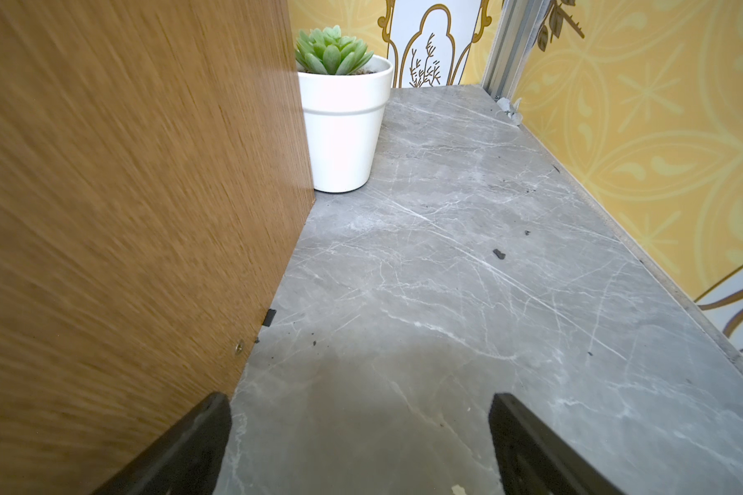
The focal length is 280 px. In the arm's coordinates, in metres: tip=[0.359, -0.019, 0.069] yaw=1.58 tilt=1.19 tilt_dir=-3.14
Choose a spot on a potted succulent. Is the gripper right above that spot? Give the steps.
Potted succulent: pixel (345, 77)
Where the gripper would land: (355, 444)
Offset right in the picture: about -0.009 m
Offset up in the picture: about 0.181 m
Picture right, in the arm's axes = (cos(yaw), sin(yaw)) = (cos(1.58), sin(1.58)) = (-0.009, 1.000)
Picture up, in the arm's axes = (-sin(yaw), cos(yaw)) = (-1.000, -0.009)
Move = offset right * picture right + offset up * picture up = -0.009 * (-0.009, 1.000) + 0.181 * (-1.000, -0.009) = (-0.181, -0.011) m
New position = tip + move = (0.359, -0.019) + (-0.181, -0.011) = (0.178, -0.030) m
Distance to move = sqrt((-0.181)^2 + (-0.011)^2) = 0.181 m
Lined up (within 0.02 m)? 0.181 >= 0.02, so no
